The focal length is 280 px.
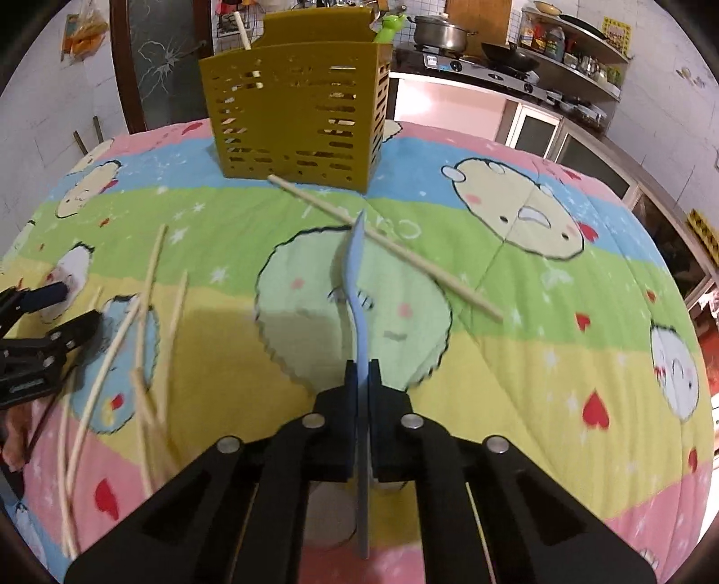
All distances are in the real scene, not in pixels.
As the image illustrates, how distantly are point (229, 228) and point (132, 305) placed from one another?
0.09m

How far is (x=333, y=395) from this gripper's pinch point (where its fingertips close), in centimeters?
4.0

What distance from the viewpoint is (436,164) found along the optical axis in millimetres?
249

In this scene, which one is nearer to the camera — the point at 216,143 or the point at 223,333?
the point at 223,333

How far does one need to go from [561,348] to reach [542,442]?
6.0 centimetres

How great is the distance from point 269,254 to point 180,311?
68mm

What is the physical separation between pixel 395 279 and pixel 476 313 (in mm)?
52

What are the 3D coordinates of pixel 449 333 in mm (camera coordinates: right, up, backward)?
(48, -21, -145)

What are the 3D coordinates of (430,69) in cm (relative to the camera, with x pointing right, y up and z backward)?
(27.9, 89.5, -80.1)

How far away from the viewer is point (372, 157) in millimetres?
213

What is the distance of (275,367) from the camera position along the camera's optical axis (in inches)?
5.10

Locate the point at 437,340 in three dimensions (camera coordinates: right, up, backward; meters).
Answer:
(0.041, -0.024, -0.143)

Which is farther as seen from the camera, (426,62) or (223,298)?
(426,62)

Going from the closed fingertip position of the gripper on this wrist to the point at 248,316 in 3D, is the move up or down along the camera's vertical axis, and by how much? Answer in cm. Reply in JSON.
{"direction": "up", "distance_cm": 2.5}

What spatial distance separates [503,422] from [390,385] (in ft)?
0.20

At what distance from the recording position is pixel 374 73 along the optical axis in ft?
0.47

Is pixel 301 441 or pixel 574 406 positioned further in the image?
pixel 574 406

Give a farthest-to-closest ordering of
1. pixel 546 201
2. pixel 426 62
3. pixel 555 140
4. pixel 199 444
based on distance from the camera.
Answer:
pixel 555 140 → pixel 426 62 → pixel 546 201 → pixel 199 444

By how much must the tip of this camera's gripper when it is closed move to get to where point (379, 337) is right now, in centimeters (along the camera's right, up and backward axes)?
(0.9, 1.5, -1.2)

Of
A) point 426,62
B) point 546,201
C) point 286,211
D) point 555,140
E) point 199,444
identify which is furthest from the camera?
point 555,140

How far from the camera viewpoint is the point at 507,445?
61mm

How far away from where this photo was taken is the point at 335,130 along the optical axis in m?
0.18

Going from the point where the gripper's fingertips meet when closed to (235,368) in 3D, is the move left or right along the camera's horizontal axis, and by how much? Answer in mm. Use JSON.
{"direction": "left", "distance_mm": 65}

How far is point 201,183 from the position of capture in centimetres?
22.6

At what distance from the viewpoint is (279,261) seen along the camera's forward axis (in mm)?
166

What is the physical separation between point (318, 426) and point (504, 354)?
0.368ft

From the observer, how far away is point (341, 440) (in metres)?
0.07
